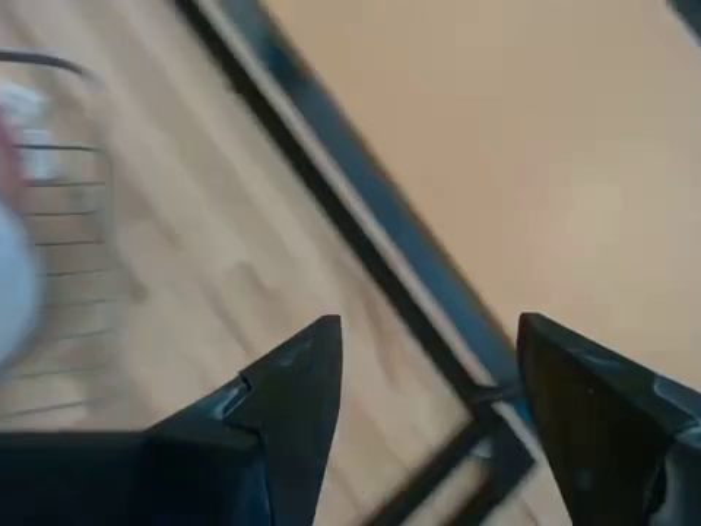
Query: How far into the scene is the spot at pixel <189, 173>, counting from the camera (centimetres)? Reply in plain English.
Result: The distance between the lens and the spot at pixel <189, 173> is 49.0 cm.
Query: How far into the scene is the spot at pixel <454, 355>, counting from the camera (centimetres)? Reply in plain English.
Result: The distance between the lens and the spot at pixel <454, 355> is 49.9 cm.
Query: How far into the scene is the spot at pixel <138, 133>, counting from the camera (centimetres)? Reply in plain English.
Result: The distance between the lens and the spot at pixel <138, 133> is 48.8 cm.
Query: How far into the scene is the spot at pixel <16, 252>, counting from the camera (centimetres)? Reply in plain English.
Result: The distance between the lens and the spot at pixel <16, 252> is 34.3 cm.
